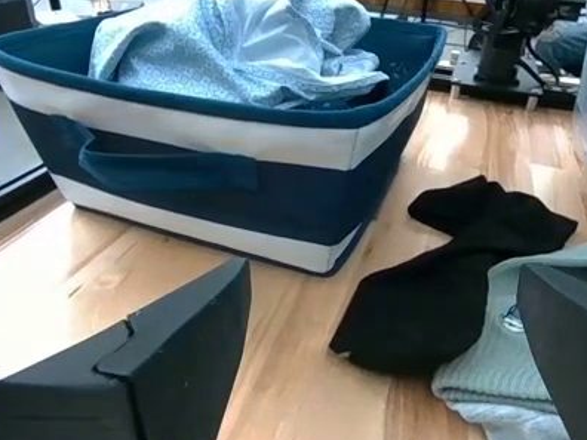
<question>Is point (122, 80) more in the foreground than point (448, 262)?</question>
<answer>no</answer>
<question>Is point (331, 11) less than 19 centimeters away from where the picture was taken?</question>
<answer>no</answer>
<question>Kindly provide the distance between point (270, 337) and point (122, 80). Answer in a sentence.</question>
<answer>I'd say 22 centimeters.</answer>
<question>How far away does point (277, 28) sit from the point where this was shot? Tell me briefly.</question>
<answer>Around 35 centimeters.</answer>
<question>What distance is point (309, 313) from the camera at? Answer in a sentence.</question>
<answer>I'd estimate 31 centimeters.</answer>
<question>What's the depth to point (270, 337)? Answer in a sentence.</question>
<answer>It's 30 centimeters away.</answer>
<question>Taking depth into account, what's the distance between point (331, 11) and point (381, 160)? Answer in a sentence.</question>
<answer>I get 14 centimeters.</answer>
